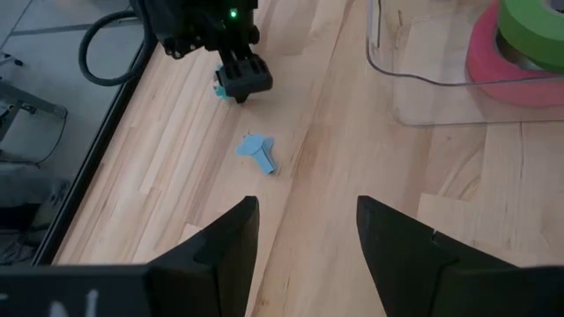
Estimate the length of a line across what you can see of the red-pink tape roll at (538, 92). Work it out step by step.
Real size ≈ 10.3 cm
Edge pixels: (473, 28), (541, 106)
Apparent size = sqrt((541 - 473)^2 + (106 - 28)^2) = 103 px
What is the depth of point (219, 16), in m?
0.309
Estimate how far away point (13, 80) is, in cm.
342.2
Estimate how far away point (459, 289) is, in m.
0.054
